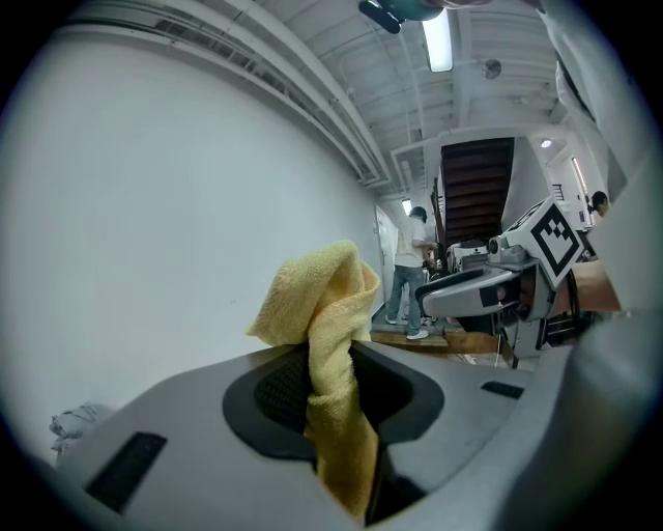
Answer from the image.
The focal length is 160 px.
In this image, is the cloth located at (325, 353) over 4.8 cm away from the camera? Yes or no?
yes
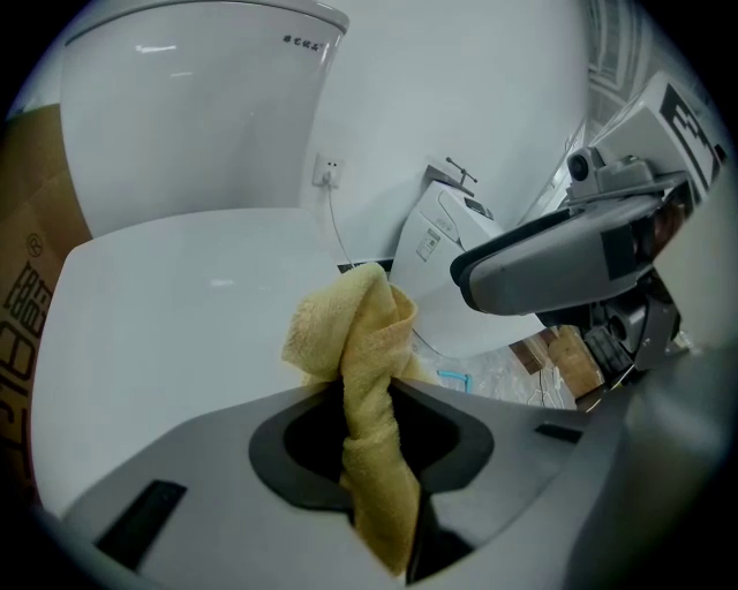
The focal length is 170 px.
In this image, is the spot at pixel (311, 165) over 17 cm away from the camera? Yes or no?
yes
